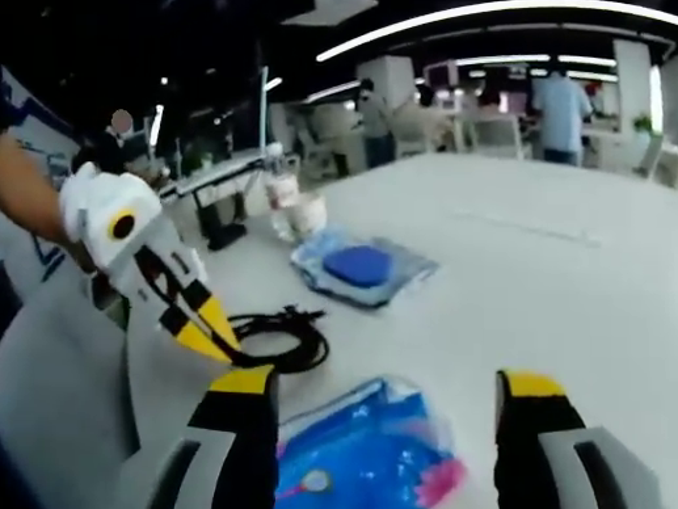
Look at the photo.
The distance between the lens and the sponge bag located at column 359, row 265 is 0.357 meters.
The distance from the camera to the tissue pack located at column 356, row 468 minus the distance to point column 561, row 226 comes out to -0.216 meters.
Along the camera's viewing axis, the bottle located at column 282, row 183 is 0.465 meters out.
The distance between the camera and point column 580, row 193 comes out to 0.445 meters.
